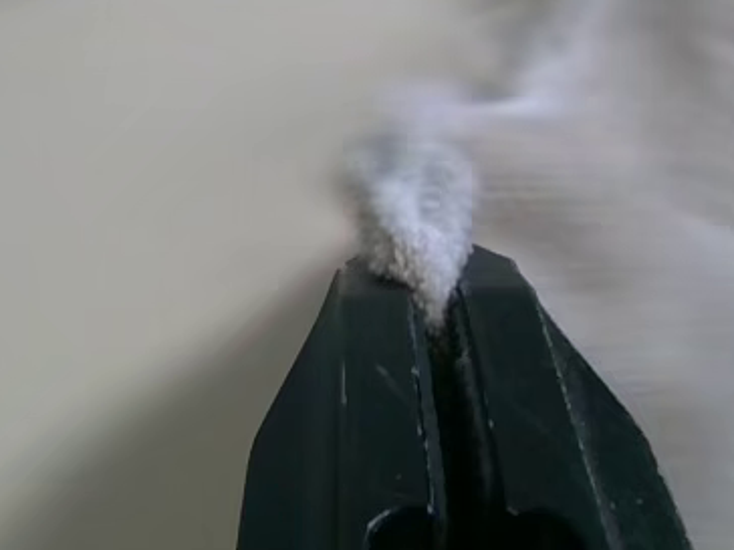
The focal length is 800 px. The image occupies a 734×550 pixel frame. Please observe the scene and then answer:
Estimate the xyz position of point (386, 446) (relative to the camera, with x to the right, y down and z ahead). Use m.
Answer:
(0.001, 0.013, 0.062)

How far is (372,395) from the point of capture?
6.6cm

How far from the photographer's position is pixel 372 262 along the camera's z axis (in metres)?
0.082

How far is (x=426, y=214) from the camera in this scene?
0.083 meters

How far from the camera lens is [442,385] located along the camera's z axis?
2.92 inches

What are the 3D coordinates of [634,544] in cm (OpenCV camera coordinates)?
(1.9, 1.9, 6.0)

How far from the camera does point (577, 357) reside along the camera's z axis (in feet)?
0.235

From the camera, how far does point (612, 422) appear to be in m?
0.067

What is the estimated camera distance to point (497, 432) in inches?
2.52

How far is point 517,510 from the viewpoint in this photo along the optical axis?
60 mm

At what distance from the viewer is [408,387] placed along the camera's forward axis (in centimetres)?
6.7

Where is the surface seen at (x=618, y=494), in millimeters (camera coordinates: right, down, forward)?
(19, 16, 62)
